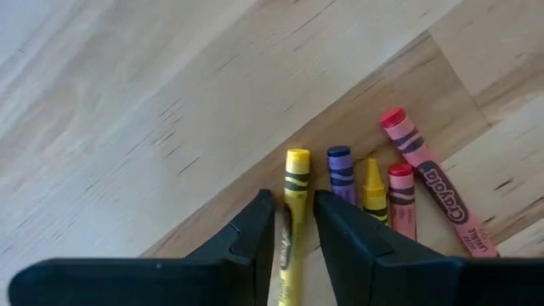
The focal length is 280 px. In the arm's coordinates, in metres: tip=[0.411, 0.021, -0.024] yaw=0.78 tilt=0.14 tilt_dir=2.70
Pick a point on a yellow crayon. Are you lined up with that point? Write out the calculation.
Yellow crayon: at (296, 204)
Going straight down, the gripper lands at: (299, 203)
Offset right in the picture ≈ -0.002 m
Offset up in the picture ≈ 0.005 m
Picture right, in the arm's axes = (cos(yaw), sin(yaw)) = (cos(0.78), sin(0.78)) = (0.711, 0.703)
Picture up, in the arm's axes = (-sin(yaw), cos(yaw)) = (-0.703, 0.711)
Move = offset right * picture right + offset up * picture up = -0.002 * (0.711, 0.703) + 0.005 * (-0.703, 0.711) = (-0.005, 0.002) m
Goal = tip + move = (0.411, 0.021) + (-0.005, 0.002) = (0.406, 0.023) m
Length of the move = sqrt((-0.005)^2 + 0.002^2) = 0.005 m
Lined up (within 0.02 m)? 0.005 < 0.02, so yes
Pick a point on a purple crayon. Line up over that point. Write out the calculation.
Purple crayon: at (341, 170)
Going straight down, the gripper lands at: (299, 203)
Offset right in the picture ≈ 0.013 m
Offset up in the picture ≈ 0.018 m
Picture right, in the arm's axes = (cos(yaw), sin(yaw)) = (cos(0.78), sin(0.78)) = (0.711, 0.703)
Picture up, in the arm's axes = (-sin(yaw), cos(yaw)) = (-0.703, 0.711)
Move = offset right * picture right + offset up * picture up = 0.013 * (0.711, 0.703) + 0.018 * (-0.703, 0.711) = (-0.003, 0.022) m
Goal = tip + move = (0.411, 0.021) + (-0.003, 0.022) = (0.408, 0.043) m
Length of the move = sqrt((-0.003)^2 + 0.022^2) = 0.022 m
Lined up to begin with (within 0.02 m)? 0.022 >= 0.02, so no
